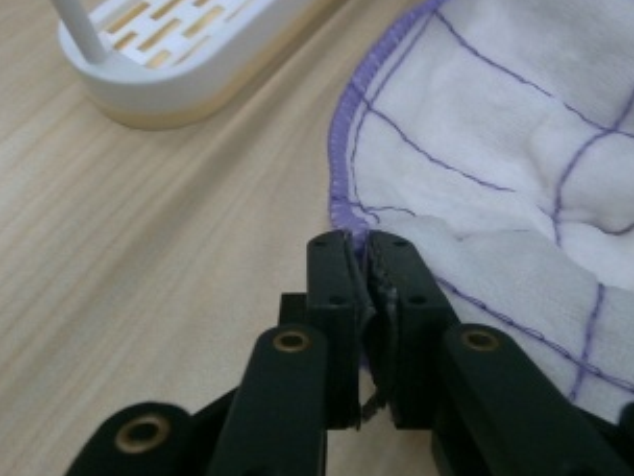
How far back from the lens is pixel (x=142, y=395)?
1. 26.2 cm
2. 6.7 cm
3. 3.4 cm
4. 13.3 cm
4. 13.3 cm
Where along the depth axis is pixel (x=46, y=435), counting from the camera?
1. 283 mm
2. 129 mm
2. 129 mm
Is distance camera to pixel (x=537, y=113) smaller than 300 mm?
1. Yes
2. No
1. Yes
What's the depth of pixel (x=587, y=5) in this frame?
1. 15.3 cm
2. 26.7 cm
1. 15.3 cm
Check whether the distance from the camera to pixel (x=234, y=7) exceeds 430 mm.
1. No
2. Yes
1. No
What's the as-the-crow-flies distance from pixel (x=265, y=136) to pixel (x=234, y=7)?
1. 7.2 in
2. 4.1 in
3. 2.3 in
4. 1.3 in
3. 2.3 in
